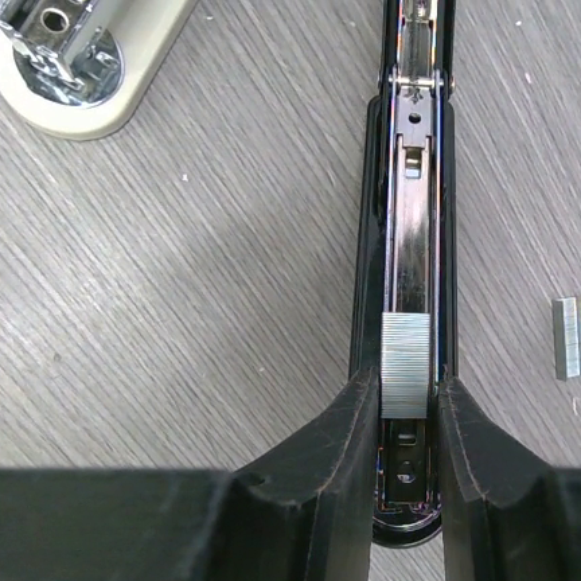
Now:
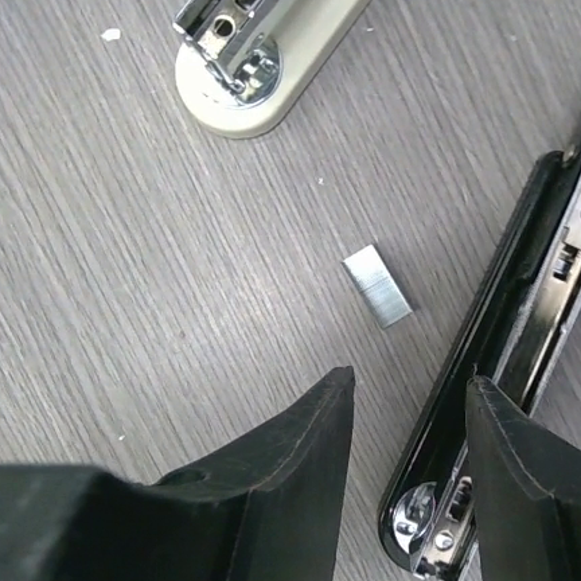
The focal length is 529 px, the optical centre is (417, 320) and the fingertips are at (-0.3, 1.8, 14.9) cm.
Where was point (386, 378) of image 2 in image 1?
[286, 362]
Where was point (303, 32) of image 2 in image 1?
[141, 24]
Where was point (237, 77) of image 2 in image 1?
[76, 75]
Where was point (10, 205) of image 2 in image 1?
out of view
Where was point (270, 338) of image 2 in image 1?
[160, 343]
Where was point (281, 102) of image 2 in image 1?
[128, 99]
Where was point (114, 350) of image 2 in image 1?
out of view
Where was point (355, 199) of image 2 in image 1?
[225, 192]
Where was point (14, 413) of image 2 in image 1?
out of view
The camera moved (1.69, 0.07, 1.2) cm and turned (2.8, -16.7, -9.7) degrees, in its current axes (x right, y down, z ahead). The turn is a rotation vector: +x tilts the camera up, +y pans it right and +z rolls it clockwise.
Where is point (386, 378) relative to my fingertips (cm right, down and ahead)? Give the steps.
Same point in image 1: (286, 362)
Lens distortion: small
Corrected for the turn = (286, 362) rotated by (-2.8, 16.7, 9.7) degrees = (435, 377)
Parallax in x = 435 - 386 = 49 px
Pixels from centre = 435 - 417 = 18 px
Depth = (focal length * move right - pixels from centre * move ahead) / parallax = (529 * 1.69 - 18 * 1.2) / 49 = (894.01 - 21.6) / 49 = 872.41 / 49 = 17.8 cm
Right of the camera = (x - centre x) * depth / focal length = (386 - 417) * 17.8 / 529 = -1.0 cm
Down from the camera = (y - centre y) * depth / focal length = (378 - 320) * 17.8 / 529 = 2.0 cm
Offset = (right, down, depth) - fingertips = (-1.0, 2.0, 17.8) - (-0.3, 1.8, 14.9) = (-0.7, 0.2, 2.9) cm
Would closing now pinch that exact spot? no
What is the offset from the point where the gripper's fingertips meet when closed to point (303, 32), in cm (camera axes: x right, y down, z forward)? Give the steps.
Same point in image 1: (141, 24)
Lens distortion: small
Corrected for the turn = (141, 24) rotated by (-2.8, 16.7, 9.7) degrees = (363, 55)
Parallax in x = 363 - 303 = 60 px
Pixels from centre = 363 - 417 = -54 px
Depth = (focal length * move right - pixels from centre * move ahead) / parallax = (529 * 1.69 - (-54) * 1.2) / 60 = (894.01 - (-64.8)) / 60 = 958.81 / 60 = 16.0 cm
Right of the camera = (x - centre x) * depth / focal length = (303 - 417) * 16.0 / 529 = -3.4 cm
Down from the camera = (y - centre y) * depth / focal length = (32 - 320) * 16.0 / 529 = -8.7 cm
Offset = (right, down, depth) - fingertips = (-3.4, -8.7, 16.0) - (-0.3, 1.8, 14.9) = (-3.1, -10.5, 1.1) cm
Would closing now pinch that exact spot? no
